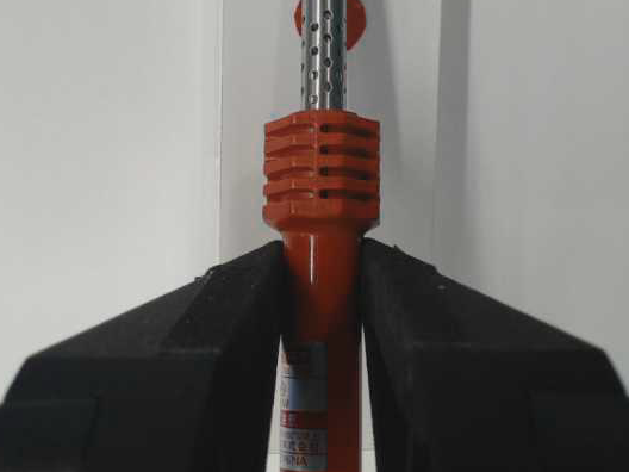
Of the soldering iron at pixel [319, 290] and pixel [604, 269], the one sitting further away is pixel [604, 269].
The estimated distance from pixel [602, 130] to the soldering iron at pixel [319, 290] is 10.9 centimeters.
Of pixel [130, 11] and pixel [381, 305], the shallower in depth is pixel [381, 305].
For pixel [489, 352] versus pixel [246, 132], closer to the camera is pixel [489, 352].
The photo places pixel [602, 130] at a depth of 21.4 centimeters.
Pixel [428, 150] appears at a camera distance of 20.4 centimeters.
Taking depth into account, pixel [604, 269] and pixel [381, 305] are 12.1 centimeters apart.
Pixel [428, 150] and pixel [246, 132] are 4.8 centimeters apart.
